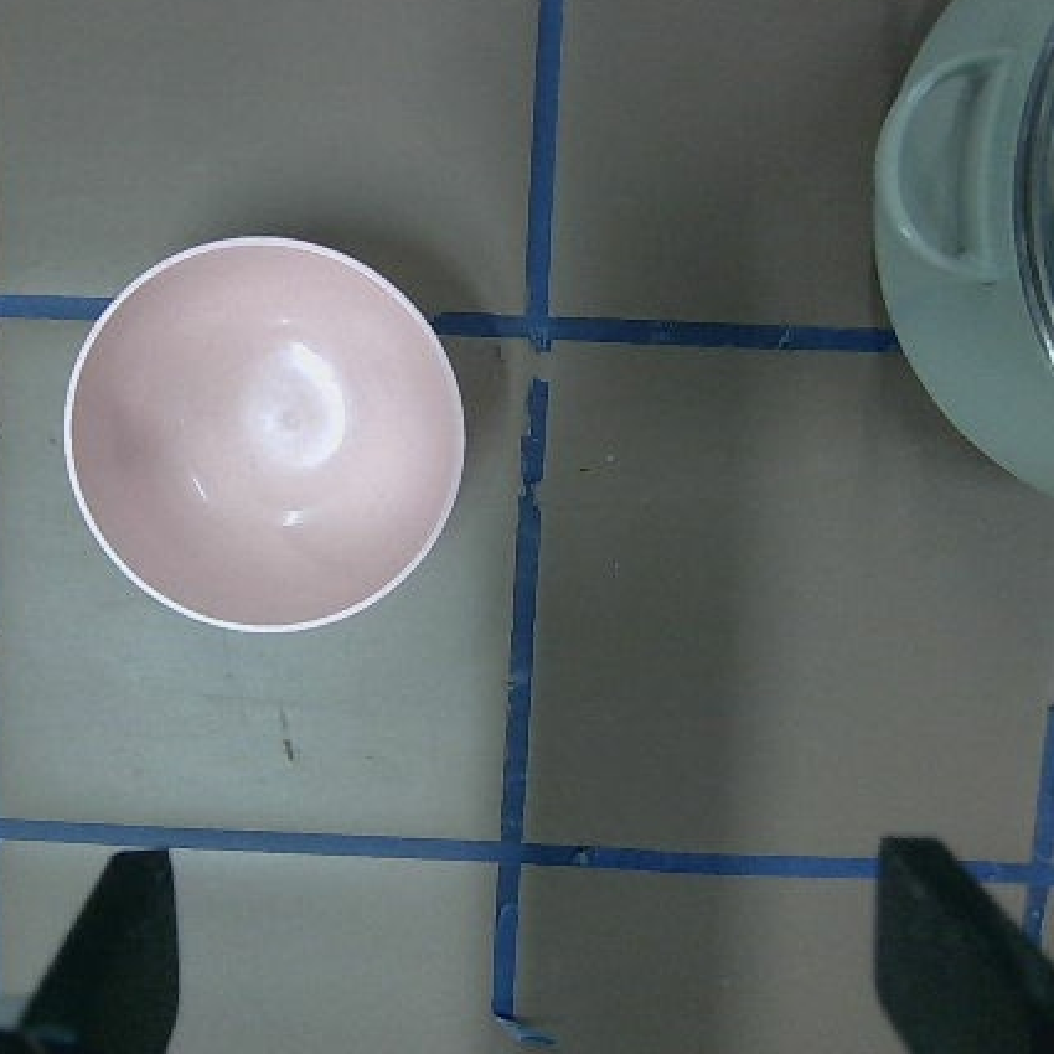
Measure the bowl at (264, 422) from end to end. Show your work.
Actual size ≈ 15.2 cm
Opposite edges: (65, 435), (462, 435)
Size in pixels = 462 - 65 = 397 px
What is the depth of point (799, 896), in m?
0.52
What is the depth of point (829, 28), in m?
0.47
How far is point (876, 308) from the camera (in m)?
0.48
